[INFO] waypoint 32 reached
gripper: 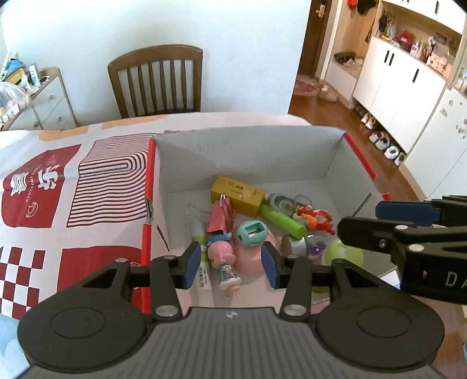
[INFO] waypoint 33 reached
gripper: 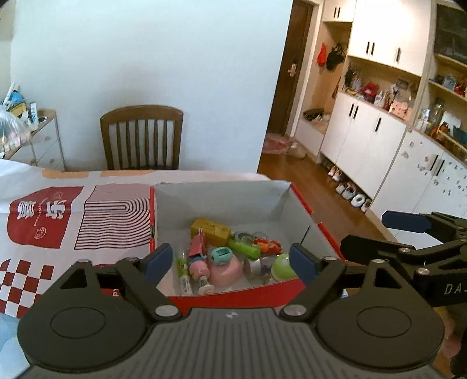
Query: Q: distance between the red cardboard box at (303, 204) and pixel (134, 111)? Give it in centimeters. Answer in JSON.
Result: {"value_cm": 100.8}
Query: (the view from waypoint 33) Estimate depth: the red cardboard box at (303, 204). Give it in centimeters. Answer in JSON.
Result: {"value_cm": 40.3}
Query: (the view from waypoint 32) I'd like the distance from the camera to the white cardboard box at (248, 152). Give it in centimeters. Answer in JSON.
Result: {"value_cm": 30.3}
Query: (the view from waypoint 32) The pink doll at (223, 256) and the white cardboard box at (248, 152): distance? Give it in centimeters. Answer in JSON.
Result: {"value_cm": 14.8}
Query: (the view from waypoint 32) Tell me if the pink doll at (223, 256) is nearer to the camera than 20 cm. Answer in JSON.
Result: {"value": false}
